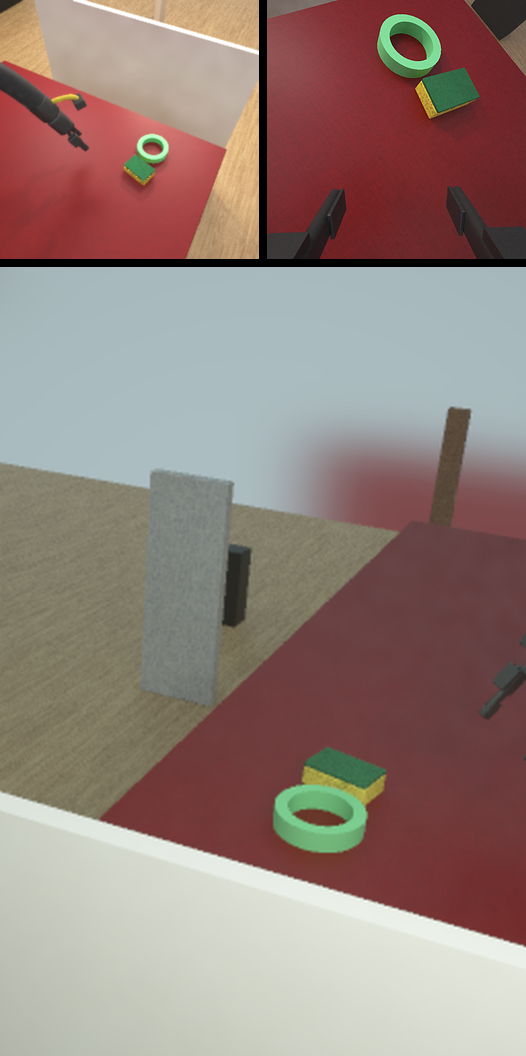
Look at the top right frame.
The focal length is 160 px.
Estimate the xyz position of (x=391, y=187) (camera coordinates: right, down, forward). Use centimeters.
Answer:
(-0.7, 7.7, 21.1)

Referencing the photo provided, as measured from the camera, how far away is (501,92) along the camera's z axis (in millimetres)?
322

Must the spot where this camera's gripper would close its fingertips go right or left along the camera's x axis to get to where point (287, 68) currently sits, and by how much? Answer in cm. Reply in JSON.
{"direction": "left", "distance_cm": 14.5}

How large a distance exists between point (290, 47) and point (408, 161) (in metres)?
0.229

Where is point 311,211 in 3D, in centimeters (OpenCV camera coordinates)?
(-9.6, 9.2, 17.9)

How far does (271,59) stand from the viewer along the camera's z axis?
0.209 metres

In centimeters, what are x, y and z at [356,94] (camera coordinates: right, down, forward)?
(-5.9, -5.0, 23.0)

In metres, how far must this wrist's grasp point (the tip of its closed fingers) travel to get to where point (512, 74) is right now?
0.382

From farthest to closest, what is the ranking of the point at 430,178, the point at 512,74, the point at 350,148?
the point at 512,74, the point at 430,178, the point at 350,148

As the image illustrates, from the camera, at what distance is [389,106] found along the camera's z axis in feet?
0.791

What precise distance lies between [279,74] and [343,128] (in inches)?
4.22

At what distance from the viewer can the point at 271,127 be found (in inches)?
7.44

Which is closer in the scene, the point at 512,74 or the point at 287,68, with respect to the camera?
the point at 287,68

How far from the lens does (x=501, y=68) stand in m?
0.343

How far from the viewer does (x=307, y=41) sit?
230mm

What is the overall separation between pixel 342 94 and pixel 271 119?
89mm

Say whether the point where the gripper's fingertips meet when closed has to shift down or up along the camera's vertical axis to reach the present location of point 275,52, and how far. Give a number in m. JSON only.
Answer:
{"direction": "up", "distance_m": 0.153}

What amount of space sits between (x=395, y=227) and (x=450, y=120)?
0.591 feet

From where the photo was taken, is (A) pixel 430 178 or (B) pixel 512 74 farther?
(B) pixel 512 74

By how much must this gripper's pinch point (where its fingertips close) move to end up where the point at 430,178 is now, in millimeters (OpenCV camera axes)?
(49, 21, 115)

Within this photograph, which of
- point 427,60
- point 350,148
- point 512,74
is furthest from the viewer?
point 512,74

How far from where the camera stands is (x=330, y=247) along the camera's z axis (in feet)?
0.575

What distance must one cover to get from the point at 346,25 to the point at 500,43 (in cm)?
180.9

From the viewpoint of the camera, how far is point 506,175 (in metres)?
0.272

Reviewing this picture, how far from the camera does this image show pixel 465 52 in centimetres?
32.2

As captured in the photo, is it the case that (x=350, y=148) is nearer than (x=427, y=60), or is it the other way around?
(x=350, y=148)

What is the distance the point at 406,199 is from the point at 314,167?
0.123m
